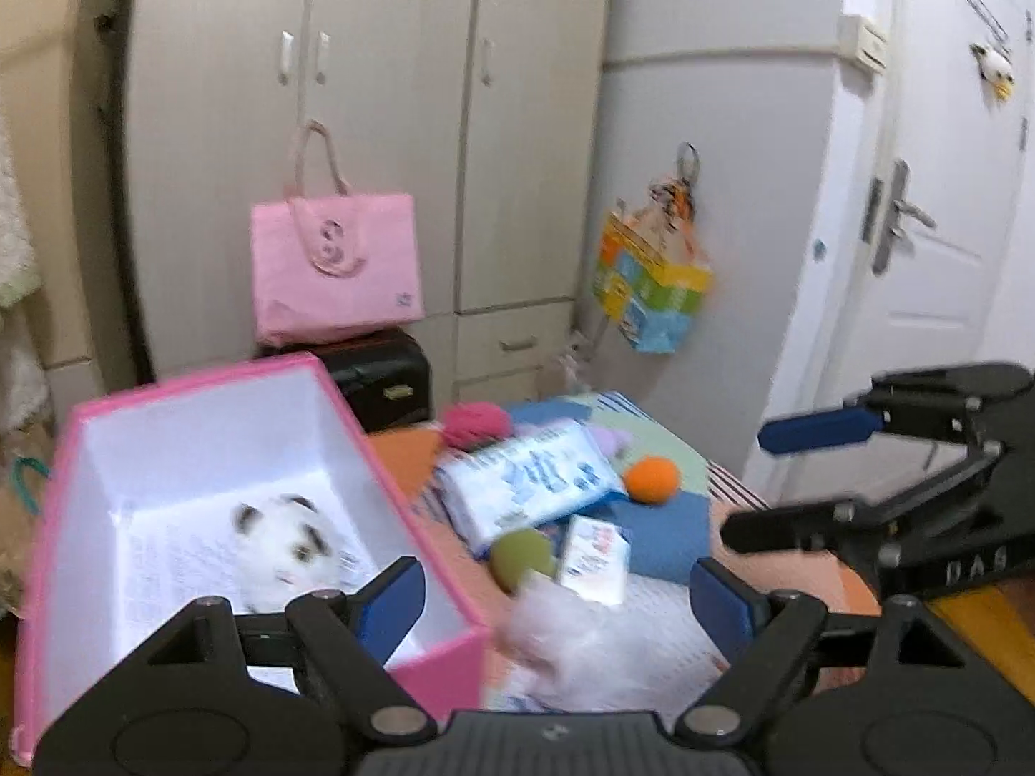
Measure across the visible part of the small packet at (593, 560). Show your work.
Real size ≈ 4.7 cm
Edges: (561, 555), (628, 567)
Size in pixels = √((628 − 561)² + (567 − 555)²) = 68 px
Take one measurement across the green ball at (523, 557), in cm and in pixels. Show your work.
Real size ≈ 4.5 cm
Edges: (491, 572), (552, 545)
Size in pixels = √((552 − 491)² + (572 − 545)²) = 67 px
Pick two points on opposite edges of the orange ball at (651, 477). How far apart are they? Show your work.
Real size ≈ 4.0 cm
Edges: (651, 456), (651, 504)
Size in pixels = 504 − 456 = 48 px
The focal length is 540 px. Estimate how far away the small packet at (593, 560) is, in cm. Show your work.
Distance from the camera = focal length × real size / size in pixels = 540 × 4.7 / 68 = 37.3 cm
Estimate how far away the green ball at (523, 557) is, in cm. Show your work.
Distance from the camera = focal length × real size / size in pixels = 540 × 4.5 / 67 = 36.3 cm
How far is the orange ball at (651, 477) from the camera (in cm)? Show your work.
Distance from the camera = focal length × real size / size in pixels = 540 × 4.0 / 48 = 45.0 cm
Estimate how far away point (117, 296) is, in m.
0.913
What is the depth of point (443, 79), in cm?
89.6
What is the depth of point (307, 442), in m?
0.409
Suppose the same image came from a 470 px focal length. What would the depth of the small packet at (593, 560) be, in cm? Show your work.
Distance from the camera = focal length × real size / size in pixels = 470 × 4.7 / 68 = 32.5 cm
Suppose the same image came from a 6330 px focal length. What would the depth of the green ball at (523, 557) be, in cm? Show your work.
Distance from the camera = focal length × real size / size in pixels = 6330 × 4.5 / 67 = 425.1 cm
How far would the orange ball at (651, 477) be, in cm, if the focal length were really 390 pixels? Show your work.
Distance from the camera = focal length × real size / size in pixels = 390 × 4.0 / 48 = 32.5 cm
